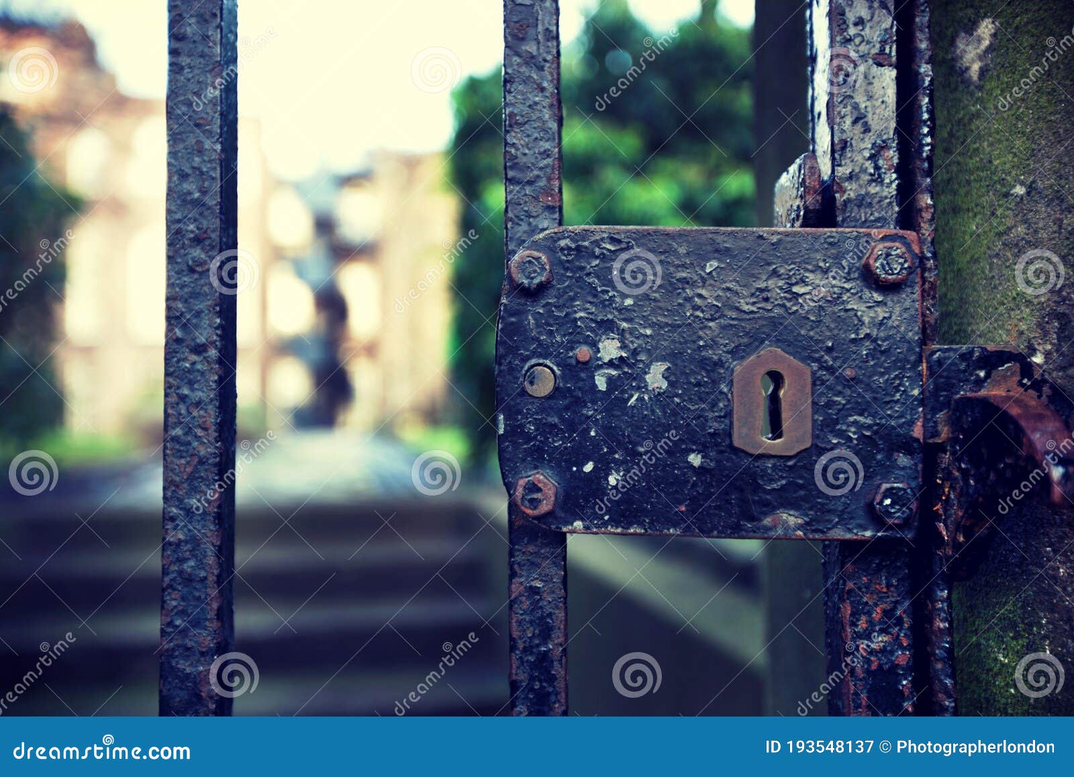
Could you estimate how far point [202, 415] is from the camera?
About 0.427 meters
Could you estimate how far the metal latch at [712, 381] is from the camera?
About 0.388 meters
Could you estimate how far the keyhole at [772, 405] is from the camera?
About 0.399 meters
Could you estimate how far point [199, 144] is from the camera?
About 0.429 meters
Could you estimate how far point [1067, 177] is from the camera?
About 0.426 meters
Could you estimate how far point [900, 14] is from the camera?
About 0.418 meters
